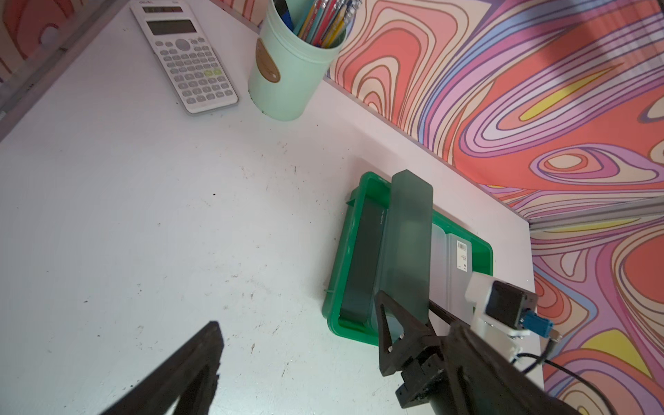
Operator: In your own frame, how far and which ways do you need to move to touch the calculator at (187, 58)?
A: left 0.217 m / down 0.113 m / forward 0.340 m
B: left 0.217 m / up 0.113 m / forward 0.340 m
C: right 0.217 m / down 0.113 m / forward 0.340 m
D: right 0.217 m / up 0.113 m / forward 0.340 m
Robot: B
